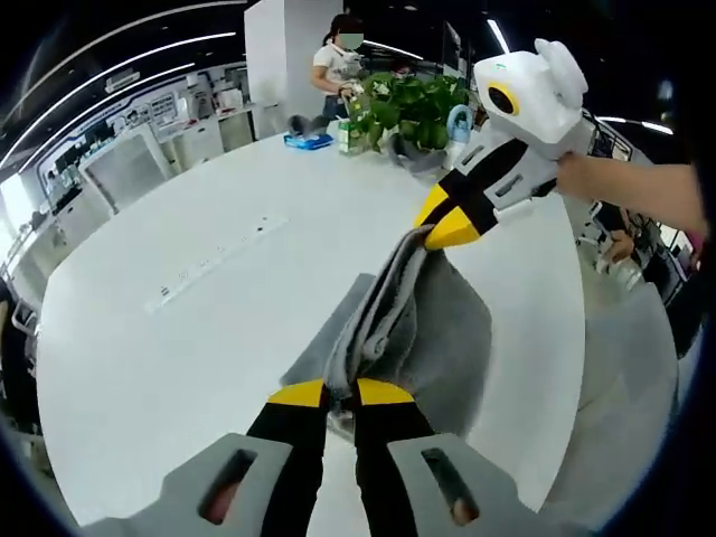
The direct distance between the white worktop @ x=168, y=335 and the worktop stand green plants @ x=408, y=105 works out to 70.7 centimetres.
Of the worktop stand green plants @ x=408, y=105 and the point at x=515, y=191, the one sitting further away is the worktop stand green plants @ x=408, y=105.
From the lens, the white worktop @ x=168, y=335 is about 24.1 centimetres away.
In camera coordinates, the point at x=233, y=279 has a depth of 31.4 centimetres.
Taking depth into account, the point at x=227, y=238 and the point at x=351, y=474 are 39.4 centimetres apart.
